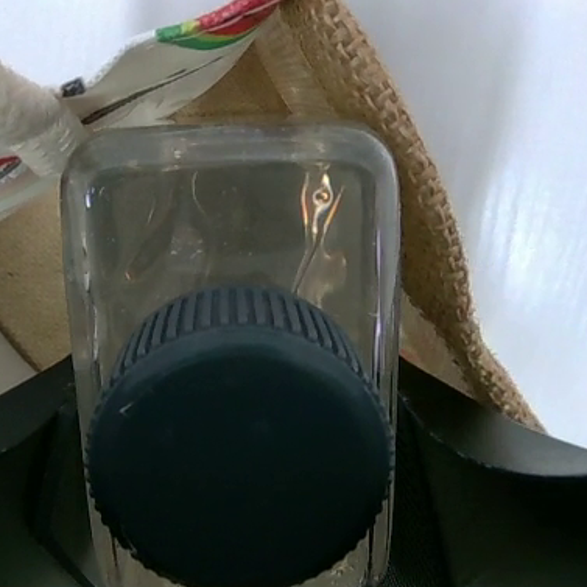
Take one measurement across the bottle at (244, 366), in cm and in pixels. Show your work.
Physical span: about 4.9 cm
Edge pixels: (75, 370), (396, 363)
Apparent span = sqrt((396 - 75)^2 + (370 - 363)^2) = 321 px
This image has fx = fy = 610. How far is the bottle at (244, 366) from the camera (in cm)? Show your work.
Depth = focal length * physical span / apparent span = 610 * 4.9 / 321 = 9.3 cm
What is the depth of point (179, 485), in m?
0.069
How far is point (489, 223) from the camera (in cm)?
24.4
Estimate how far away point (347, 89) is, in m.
0.087
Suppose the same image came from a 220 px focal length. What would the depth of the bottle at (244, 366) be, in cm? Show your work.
Depth = focal length * physical span / apparent span = 220 * 4.9 / 321 = 3.4 cm
